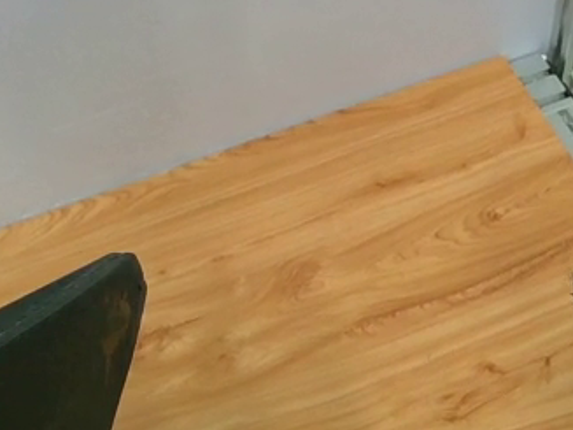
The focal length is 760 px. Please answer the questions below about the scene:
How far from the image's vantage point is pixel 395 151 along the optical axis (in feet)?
2.062

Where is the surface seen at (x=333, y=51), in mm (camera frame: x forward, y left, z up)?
(605, -40, 132)

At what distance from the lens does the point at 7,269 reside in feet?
2.080

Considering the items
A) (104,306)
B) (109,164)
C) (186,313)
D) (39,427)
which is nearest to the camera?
(39,427)

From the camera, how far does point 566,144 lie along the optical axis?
0.624 m

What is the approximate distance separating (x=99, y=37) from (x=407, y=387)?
12.62 inches

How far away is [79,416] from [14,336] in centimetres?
2.6

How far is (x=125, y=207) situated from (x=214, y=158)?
0.275 feet

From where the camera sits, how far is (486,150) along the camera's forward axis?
2.014 feet

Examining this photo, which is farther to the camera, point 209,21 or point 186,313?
point 186,313

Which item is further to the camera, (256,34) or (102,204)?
(102,204)

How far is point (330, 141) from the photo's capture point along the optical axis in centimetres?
64.6

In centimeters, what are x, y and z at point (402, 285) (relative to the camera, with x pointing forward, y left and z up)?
(56.4, -8.8, -5.2)

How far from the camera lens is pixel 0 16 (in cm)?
49.7

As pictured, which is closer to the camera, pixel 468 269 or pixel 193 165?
pixel 468 269

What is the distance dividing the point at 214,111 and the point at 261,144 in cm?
5.7

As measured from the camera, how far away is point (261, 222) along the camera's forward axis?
2.017 ft

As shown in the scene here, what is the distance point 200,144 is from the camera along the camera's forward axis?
2.122ft

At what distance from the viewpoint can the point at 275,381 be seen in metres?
0.543

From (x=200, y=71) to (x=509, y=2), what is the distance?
0.265 metres

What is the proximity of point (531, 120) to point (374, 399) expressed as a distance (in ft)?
0.895

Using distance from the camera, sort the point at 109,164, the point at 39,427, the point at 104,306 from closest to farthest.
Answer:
the point at 39,427 → the point at 104,306 → the point at 109,164

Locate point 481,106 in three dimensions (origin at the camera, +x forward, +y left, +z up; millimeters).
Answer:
(638, -170, 95)
